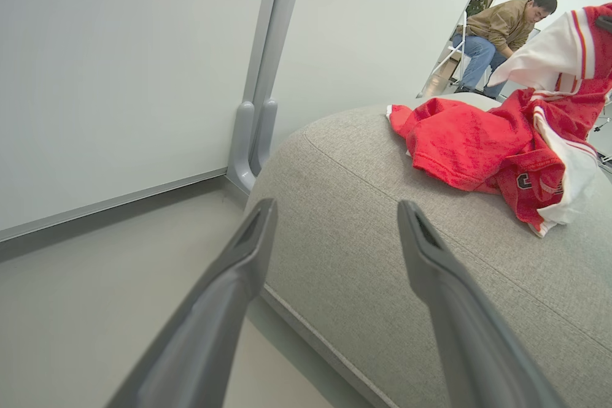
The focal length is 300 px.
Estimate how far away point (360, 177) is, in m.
0.330
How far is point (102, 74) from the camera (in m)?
0.377
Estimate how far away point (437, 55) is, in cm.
123.3
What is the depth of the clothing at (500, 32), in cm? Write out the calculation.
Physical size ≈ 38.4 cm
Endpoints: (494, 6), (504, 48)
Apparent size = √((504 - 494)² + (48 - 6)²) = 43 px
Distance from the camera = focal length × physical size / apparent size = 300 × 38.4 / 43 = 267.9 cm
